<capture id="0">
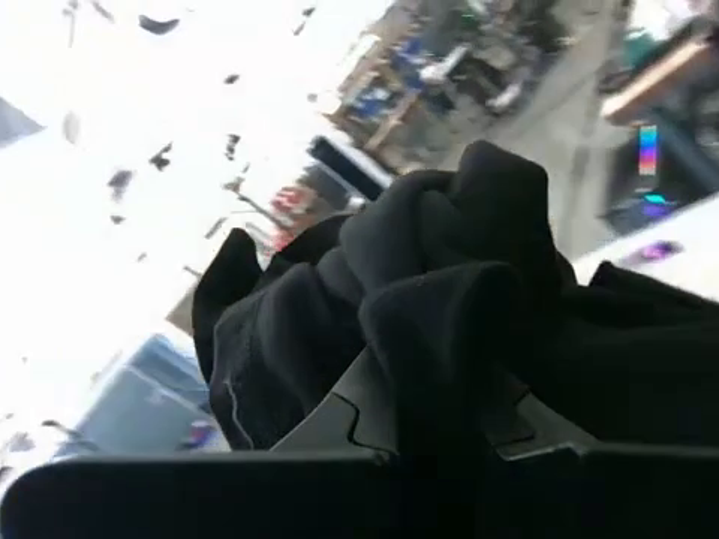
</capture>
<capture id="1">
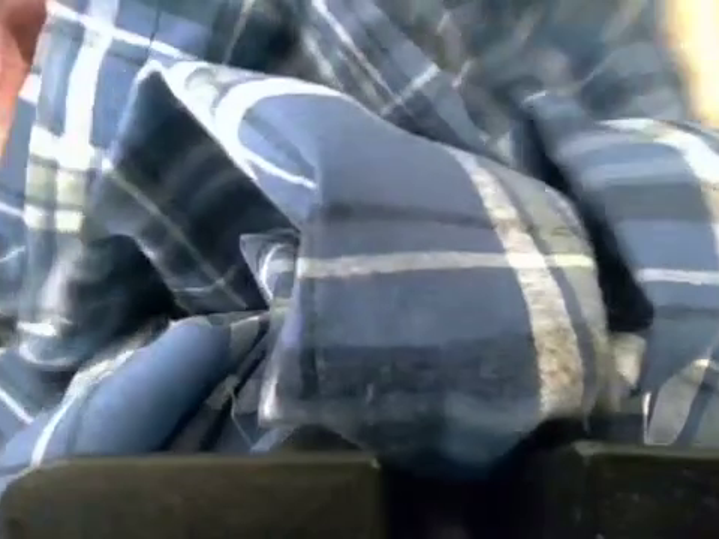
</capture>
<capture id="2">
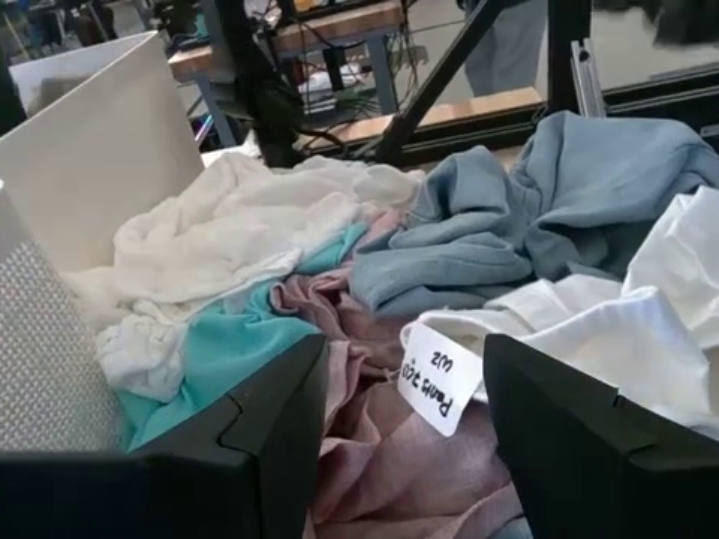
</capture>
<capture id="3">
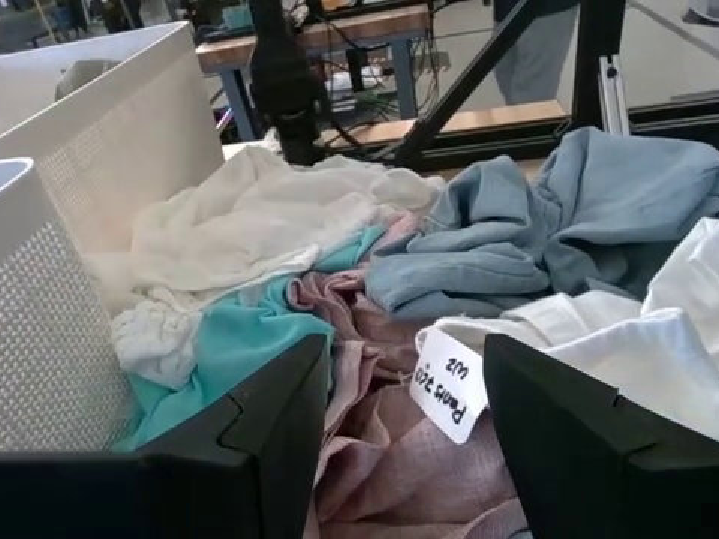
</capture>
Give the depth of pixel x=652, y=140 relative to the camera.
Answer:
Roughly 34.4 centimeters.
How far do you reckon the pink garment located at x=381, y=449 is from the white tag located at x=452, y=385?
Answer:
Roughly 4.1 centimeters.
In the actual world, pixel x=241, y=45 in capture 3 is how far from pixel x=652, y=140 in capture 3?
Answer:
Roughly 133.3 centimeters.
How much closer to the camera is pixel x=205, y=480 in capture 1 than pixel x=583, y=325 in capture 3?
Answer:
18.7 centimeters.
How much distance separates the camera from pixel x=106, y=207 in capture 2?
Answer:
Roughly 41.5 centimeters.
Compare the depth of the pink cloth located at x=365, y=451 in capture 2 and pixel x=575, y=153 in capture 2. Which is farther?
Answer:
Pixel x=575, y=153 in capture 2.
